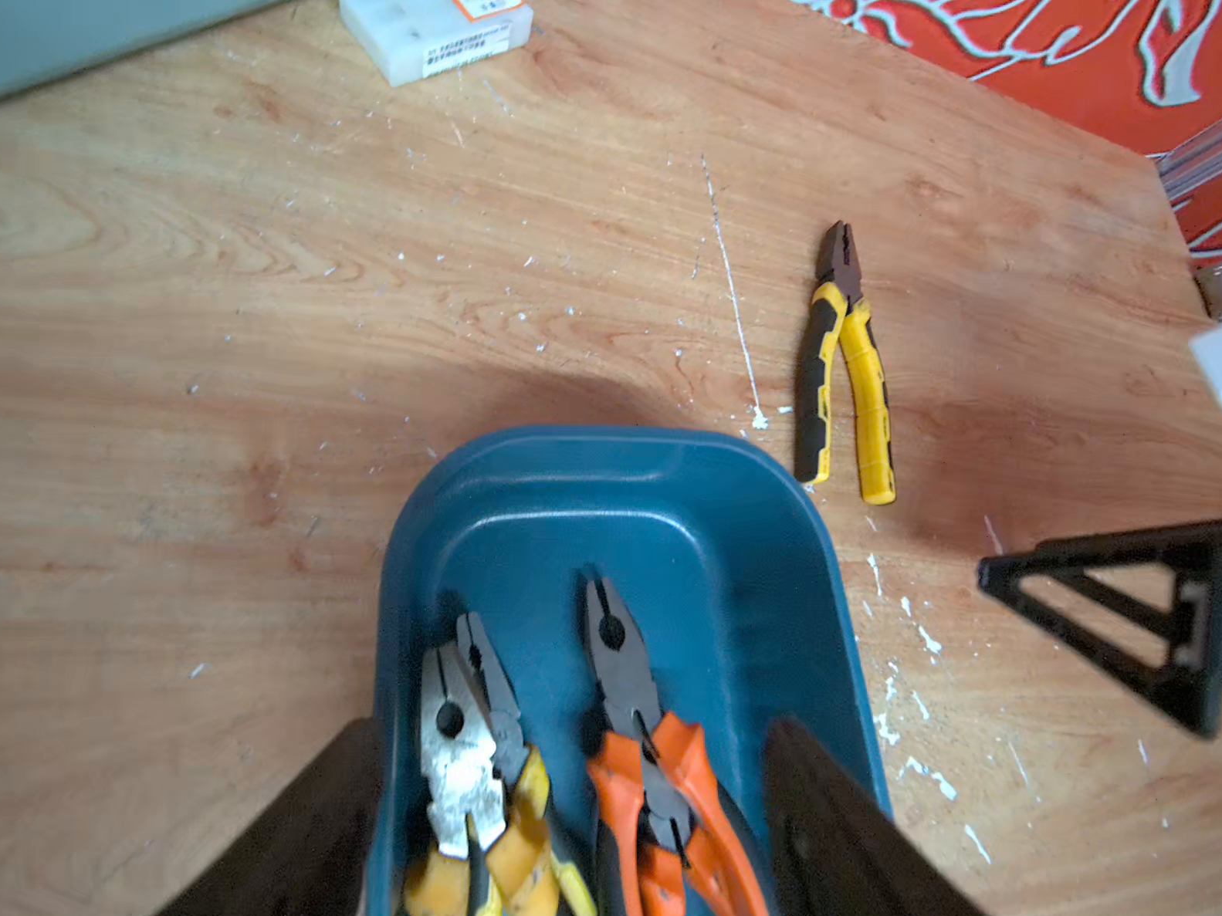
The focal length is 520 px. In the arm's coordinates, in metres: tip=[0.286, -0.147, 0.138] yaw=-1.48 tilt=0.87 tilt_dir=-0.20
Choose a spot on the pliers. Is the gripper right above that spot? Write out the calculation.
Pliers: pixel (674, 827)
Spot straight below the gripper: (480, 703)
Error right in the picture ≈ 0.079 m
Error up in the picture ≈ -0.044 m
Picture right, in the arm's axes = (cos(yaw), sin(yaw)) = (cos(-1.48), sin(-1.48)) = (0.091, -0.996)
Picture up, in the arm's axes = (-sin(yaw), cos(yaw)) = (0.996, 0.091)
Move = error right × picture right + error up × picture up = 0.079 × (0.091, -0.996) + (-0.044) × (0.996, 0.091) = (-0.037, -0.083) m
Target = tip + move = (0.286, -0.147) + (-0.037, -0.083) = (0.249, -0.230) m
Distance to move = √((-0.037)² + (-0.083)²) = 0.091 m
Lined up (within 0.02 m)? 0.091 ≥ 0.02, so no
